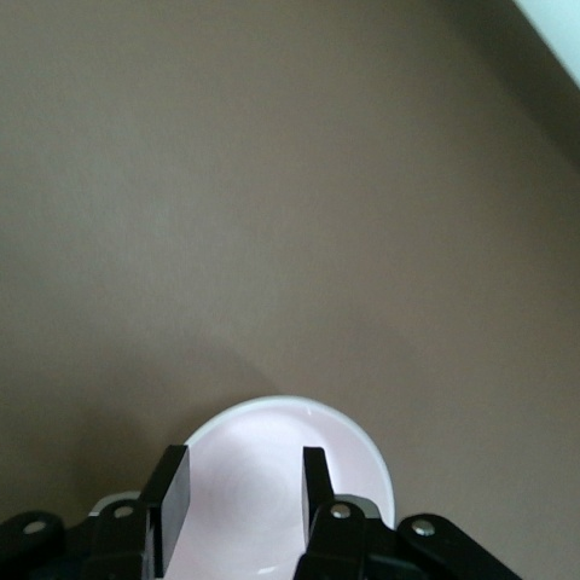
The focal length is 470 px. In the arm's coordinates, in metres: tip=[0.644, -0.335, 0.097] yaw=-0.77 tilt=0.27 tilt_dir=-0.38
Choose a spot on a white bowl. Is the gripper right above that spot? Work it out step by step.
White bowl: at (242, 531)
Going straight down, the gripper lands at: (219, 424)
Error right in the picture: about 0.013 m
Error up in the picture: about -0.059 m
Picture right, in the arm's axes = (cos(yaw), sin(yaw)) = (cos(-0.77), sin(-0.77)) = (0.718, -0.696)
Picture up, in the arm's axes = (-sin(yaw), cos(yaw)) = (0.696, 0.718)
Move = error right * picture right + error up * picture up = 0.013 * (0.718, -0.696) + (-0.059) * (0.696, 0.718) = (-0.032, -0.051) m
Goal = tip + move = (0.644, -0.335) + (-0.032, -0.051) = (0.612, -0.386) m
Length of the move = sqrt((-0.032)^2 + (-0.051)^2) = 0.060 m
Lined up (within 0.02 m)? 0.060 >= 0.02, so no
